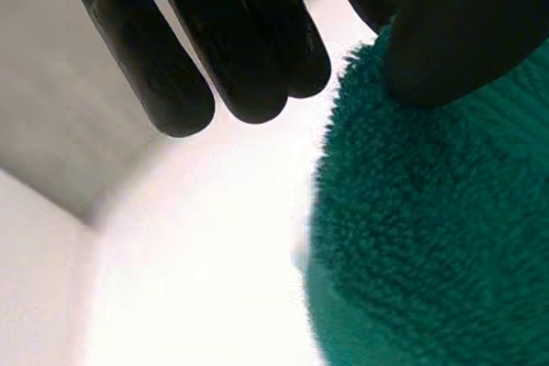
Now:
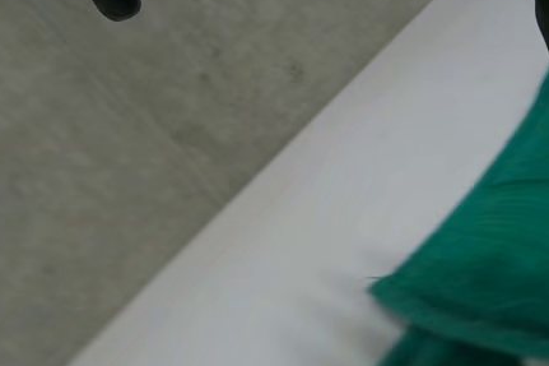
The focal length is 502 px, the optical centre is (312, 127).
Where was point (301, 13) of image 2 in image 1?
out of view
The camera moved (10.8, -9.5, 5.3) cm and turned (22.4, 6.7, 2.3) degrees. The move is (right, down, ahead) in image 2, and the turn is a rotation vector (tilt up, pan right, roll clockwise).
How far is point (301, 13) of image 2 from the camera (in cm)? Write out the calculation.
In image 1: out of view, so can't triangulate
Depth by eye ≈ 76.0 cm
